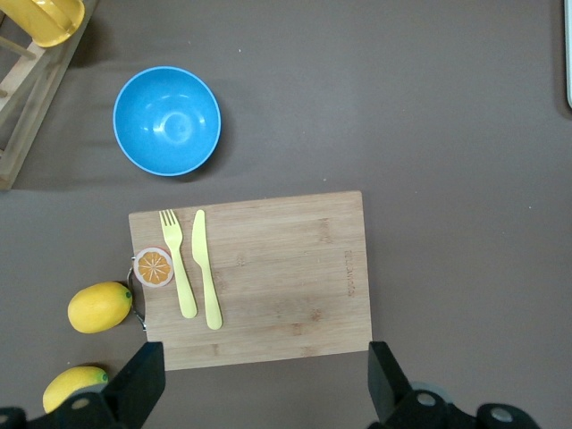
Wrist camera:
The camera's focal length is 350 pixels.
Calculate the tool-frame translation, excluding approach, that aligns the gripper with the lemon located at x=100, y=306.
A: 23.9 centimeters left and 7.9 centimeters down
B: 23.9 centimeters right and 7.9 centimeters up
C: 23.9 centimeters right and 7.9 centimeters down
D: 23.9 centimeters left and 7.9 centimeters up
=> A: 23.9 centimeters left and 7.9 centimeters down
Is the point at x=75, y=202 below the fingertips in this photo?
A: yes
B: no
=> B: no
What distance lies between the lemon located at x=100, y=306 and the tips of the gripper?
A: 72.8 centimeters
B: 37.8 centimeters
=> B: 37.8 centimeters
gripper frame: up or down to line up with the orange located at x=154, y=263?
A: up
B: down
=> B: down
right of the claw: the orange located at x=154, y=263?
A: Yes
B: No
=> B: No
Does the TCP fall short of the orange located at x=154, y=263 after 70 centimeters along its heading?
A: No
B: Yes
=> A: No
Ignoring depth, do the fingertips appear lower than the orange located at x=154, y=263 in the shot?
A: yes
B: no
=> A: yes
